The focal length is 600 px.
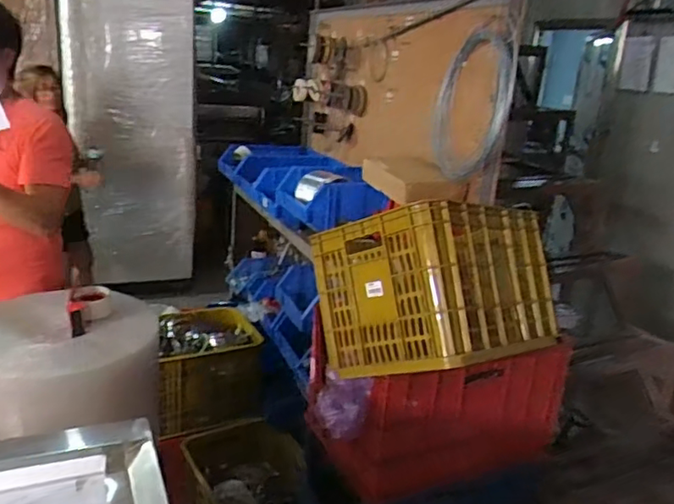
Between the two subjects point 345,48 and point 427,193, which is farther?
point 345,48

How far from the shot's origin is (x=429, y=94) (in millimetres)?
2002

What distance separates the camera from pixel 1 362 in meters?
1.215

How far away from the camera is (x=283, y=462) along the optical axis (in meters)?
2.128

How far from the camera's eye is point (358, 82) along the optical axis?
2.475 meters

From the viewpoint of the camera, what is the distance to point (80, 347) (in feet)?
4.262

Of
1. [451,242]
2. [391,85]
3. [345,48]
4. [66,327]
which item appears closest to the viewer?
[451,242]

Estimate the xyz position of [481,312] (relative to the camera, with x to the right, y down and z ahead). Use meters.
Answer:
(0.300, 0.126, 1.252)

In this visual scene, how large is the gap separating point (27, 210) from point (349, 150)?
136.7 centimetres

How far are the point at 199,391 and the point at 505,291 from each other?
129.2cm

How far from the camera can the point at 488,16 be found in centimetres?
164.6

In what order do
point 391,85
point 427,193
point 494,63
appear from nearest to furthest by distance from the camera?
point 494,63 → point 427,193 → point 391,85

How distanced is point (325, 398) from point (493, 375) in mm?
405

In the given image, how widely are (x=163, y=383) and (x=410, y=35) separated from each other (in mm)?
1515

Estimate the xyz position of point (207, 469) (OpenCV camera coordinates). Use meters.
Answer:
(-0.458, 0.769, 2.126)

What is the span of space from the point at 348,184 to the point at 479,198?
0.441m

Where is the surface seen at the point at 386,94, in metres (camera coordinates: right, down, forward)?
(0.187, -0.596, 2.275)

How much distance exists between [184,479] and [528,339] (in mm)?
1319

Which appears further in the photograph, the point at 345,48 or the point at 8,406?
the point at 345,48

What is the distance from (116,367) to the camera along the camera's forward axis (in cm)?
134.6

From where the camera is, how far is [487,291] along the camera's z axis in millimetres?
1285

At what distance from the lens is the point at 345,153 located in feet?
8.719

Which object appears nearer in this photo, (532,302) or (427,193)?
(532,302)
